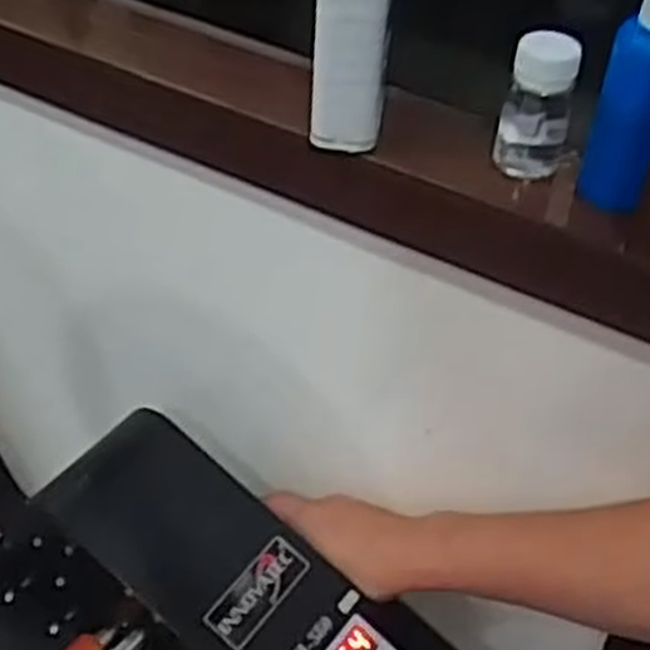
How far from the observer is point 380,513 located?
0.720 meters

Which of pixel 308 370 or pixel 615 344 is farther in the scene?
pixel 308 370

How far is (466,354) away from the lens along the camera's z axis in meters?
0.617

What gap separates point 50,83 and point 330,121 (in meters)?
0.223

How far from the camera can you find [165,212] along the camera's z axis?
684 mm

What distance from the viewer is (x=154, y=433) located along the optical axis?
701mm

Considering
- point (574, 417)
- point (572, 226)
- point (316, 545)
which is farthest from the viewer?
point (316, 545)

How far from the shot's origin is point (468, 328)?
599mm

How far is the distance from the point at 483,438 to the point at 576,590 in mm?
115

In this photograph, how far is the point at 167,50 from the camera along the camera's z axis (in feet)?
2.059

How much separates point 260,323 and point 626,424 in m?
0.257

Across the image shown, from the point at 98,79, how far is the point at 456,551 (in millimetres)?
376

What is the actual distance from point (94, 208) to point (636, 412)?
0.398 metres

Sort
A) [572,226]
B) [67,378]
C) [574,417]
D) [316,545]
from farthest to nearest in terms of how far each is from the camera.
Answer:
[67,378]
[316,545]
[574,417]
[572,226]

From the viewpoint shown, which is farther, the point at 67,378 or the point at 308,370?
the point at 67,378

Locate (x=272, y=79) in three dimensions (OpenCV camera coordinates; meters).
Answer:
(-0.031, -0.148, 0.603)

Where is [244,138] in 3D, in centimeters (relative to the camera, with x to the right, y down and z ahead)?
(-4.8, -11.0, 59.3)

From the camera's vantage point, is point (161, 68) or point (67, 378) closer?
point (161, 68)

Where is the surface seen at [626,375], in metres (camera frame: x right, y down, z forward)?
(0.167, 0.028, 0.557)

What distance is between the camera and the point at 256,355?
0.720m

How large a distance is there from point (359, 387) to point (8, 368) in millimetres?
382

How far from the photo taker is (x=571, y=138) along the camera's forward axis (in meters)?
0.561

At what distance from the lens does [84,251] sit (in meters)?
0.755
